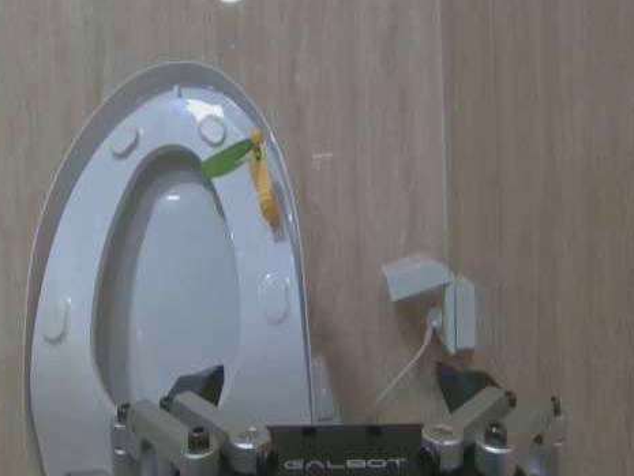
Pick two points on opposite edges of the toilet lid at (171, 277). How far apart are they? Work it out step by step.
Real span ~ 37.0 cm
Edges: (27, 288), (301, 268)
Apparent span = sqrt((301 - 27)**2 + (288 - 268)**2) = 275 px
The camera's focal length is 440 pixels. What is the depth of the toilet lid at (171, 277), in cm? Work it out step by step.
Distance = focal length * real span / apparent span = 440 * 37.0 / 275 = 59.2 cm
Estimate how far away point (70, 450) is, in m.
0.593
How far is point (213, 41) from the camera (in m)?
0.914
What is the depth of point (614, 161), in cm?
42.4
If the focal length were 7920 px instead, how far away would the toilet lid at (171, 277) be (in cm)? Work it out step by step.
Distance = focal length * real span / apparent span = 7920 * 37.0 / 275 = 1065.6 cm
